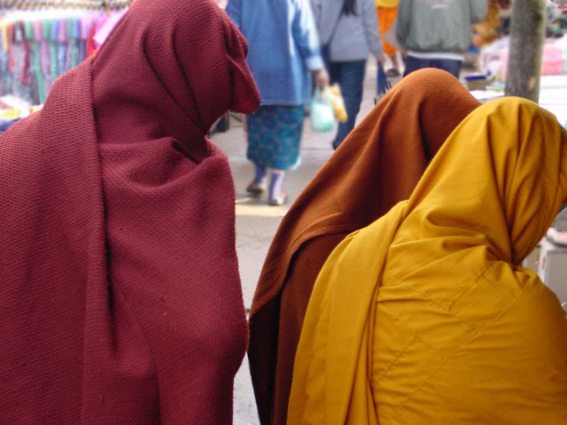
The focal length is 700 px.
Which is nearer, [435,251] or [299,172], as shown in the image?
[435,251]

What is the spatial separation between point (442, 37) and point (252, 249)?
2.05 m

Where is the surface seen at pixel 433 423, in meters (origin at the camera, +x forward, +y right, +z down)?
(1.49, 0.32, 0.45)

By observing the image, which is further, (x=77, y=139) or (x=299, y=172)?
(x=299, y=172)

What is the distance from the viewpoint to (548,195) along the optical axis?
1.64m

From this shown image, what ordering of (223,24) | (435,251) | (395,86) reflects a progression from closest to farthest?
(435,251) → (223,24) → (395,86)

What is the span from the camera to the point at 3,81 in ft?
15.6

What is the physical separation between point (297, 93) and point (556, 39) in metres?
1.77

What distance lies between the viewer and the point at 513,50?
3275 mm

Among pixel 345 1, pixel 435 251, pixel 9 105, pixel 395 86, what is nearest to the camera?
pixel 435 251

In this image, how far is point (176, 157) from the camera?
1.65m

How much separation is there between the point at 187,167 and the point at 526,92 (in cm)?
212

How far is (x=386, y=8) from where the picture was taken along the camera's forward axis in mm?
5383

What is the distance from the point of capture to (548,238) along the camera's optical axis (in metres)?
2.86

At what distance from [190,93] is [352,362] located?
0.78 meters

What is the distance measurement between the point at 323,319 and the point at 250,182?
424cm

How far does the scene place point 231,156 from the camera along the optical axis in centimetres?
680

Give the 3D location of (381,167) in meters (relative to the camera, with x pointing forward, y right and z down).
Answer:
(2.05, 0.29, -0.13)

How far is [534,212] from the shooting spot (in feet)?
5.24

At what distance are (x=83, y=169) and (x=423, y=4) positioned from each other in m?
4.01

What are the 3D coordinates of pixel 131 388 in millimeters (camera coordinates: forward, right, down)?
(1445, -316, 365)

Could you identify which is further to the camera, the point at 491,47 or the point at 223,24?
the point at 491,47

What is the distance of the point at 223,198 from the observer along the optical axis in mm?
1632
